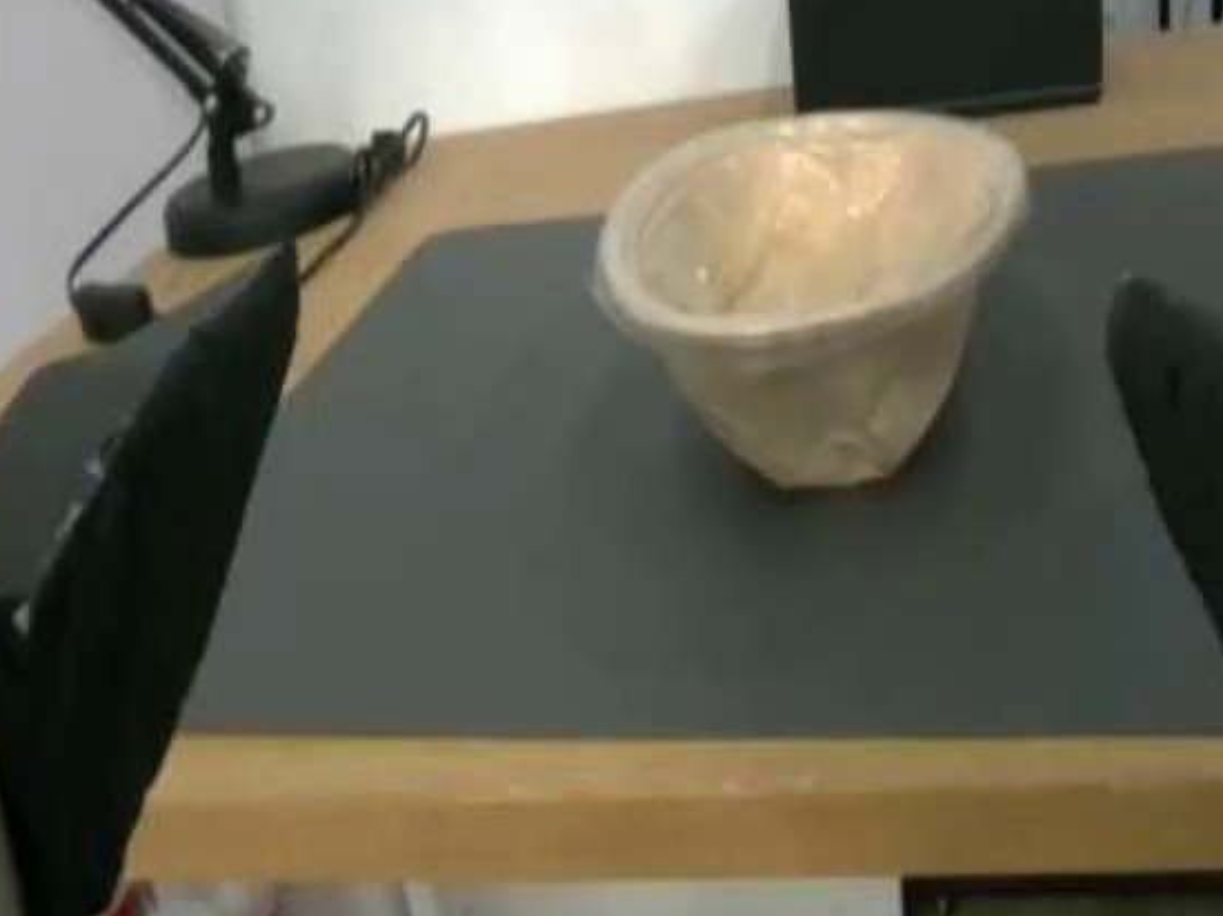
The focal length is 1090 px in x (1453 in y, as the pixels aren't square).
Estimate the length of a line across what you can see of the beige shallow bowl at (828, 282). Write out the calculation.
Actual size ~ 13.2 cm
Opposite edges: (623, 195), (963, 340)
Apparent size = sqrt((963 - 623)**2 + (340 - 195)**2) = 370 px
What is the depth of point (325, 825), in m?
0.32
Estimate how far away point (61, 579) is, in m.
0.08
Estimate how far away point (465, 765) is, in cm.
31.1
